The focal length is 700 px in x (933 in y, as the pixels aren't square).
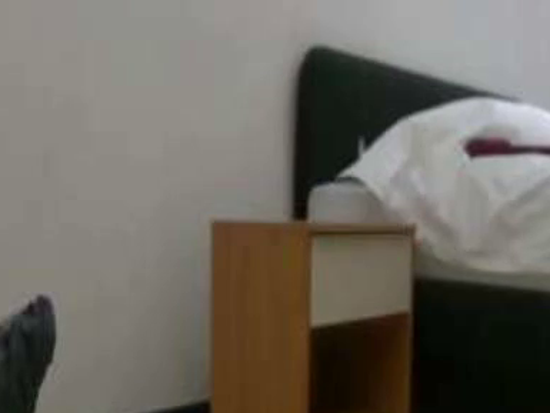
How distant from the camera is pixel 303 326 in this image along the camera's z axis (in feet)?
4.826

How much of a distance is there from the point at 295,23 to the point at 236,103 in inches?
11.68

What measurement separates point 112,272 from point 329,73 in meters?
0.842

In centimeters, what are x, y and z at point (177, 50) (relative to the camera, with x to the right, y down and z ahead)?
(-25.3, -30.0, 188.8)

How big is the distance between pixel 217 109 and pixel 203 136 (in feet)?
0.251

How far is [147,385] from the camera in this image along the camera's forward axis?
5.979 feet

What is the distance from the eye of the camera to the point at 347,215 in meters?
1.908

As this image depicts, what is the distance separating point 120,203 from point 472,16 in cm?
163.4

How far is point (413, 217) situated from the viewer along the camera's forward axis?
179.6 centimetres

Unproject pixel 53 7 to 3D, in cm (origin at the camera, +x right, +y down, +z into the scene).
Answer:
(-50.5, -33.5, 166.1)

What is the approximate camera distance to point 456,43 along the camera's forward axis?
8.943ft

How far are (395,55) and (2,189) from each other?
1.414 meters

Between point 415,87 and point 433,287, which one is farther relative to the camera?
point 415,87

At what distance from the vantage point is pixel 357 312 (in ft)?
5.180

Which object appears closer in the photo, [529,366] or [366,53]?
[529,366]

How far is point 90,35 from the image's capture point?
1.723 metres

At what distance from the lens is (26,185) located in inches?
63.51

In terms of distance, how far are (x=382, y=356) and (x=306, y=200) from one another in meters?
0.550

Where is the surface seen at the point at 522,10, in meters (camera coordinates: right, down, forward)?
(1.049, -0.614, 3.048)

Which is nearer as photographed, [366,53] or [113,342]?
[113,342]

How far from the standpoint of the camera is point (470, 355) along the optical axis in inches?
67.83
